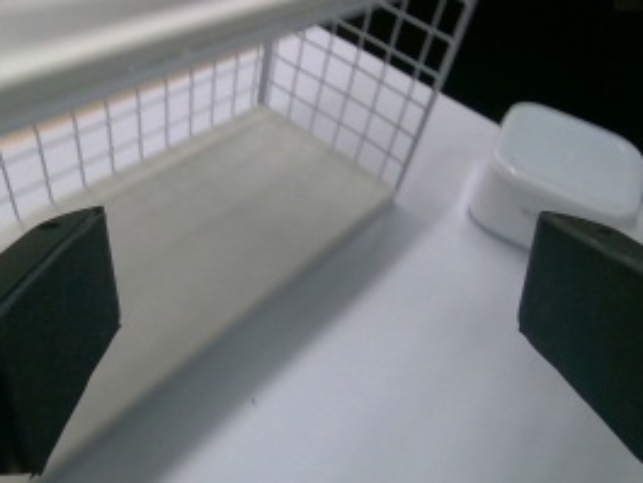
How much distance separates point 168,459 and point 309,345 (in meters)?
0.11

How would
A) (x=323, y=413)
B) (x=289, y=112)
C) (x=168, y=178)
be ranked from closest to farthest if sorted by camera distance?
(x=323, y=413) → (x=168, y=178) → (x=289, y=112)

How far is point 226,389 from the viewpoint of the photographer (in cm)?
29.6

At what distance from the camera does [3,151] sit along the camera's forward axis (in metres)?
0.39

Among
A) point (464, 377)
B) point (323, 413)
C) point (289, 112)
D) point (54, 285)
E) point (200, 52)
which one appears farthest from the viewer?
point (289, 112)

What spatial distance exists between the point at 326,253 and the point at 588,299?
28.7 cm

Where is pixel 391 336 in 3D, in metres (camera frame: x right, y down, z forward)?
(0.045, 0.062, 0.348)

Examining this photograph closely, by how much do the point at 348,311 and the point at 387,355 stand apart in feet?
0.13

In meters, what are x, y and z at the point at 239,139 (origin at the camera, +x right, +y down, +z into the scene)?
(-0.070, -0.085, 0.438)

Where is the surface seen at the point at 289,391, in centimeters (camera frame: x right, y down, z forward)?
(-1.9, 8.8, 30.5)

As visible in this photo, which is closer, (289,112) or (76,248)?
(76,248)

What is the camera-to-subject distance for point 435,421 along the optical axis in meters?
0.31

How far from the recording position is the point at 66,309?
0.277ft

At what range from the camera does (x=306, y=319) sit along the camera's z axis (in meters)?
0.34

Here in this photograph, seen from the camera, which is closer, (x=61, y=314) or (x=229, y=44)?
(x=61, y=314)

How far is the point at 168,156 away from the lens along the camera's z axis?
40.4 centimetres

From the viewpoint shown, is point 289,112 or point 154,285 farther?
point 289,112

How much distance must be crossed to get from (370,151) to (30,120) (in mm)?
374

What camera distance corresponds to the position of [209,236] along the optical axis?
1.164ft

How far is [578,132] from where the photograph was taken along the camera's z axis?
0.45 meters

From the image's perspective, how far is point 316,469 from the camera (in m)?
0.28

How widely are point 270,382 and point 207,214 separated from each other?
0.13 metres

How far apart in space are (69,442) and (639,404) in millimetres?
245
